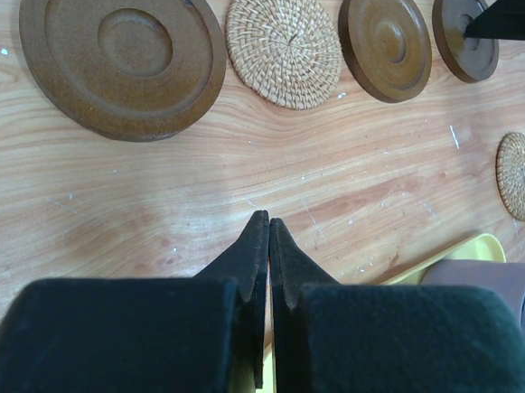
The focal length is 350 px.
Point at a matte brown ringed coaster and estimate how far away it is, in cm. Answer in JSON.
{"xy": [123, 42], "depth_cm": 19.7}
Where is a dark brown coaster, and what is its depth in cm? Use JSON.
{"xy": [470, 58], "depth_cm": 37.7}
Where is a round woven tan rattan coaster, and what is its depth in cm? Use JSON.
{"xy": [284, 47], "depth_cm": 25.6}
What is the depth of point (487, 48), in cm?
39.8
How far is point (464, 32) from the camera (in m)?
0.378
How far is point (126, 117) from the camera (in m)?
0.193
